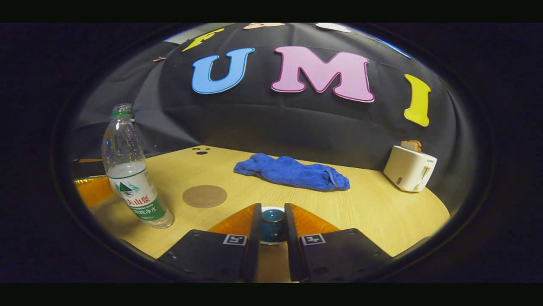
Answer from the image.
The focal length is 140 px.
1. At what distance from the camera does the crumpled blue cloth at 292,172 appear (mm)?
About 438 mm from the camera.
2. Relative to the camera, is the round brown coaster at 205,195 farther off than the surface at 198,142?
No
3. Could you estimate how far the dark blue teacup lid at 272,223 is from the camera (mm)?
Roughly 116 mm.
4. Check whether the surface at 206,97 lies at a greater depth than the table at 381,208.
Yes
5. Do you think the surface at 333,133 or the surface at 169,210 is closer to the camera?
Closer: the surface at 169,210
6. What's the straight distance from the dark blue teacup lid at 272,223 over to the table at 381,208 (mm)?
Just about 327 mm.
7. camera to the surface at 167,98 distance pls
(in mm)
About 620 mm.
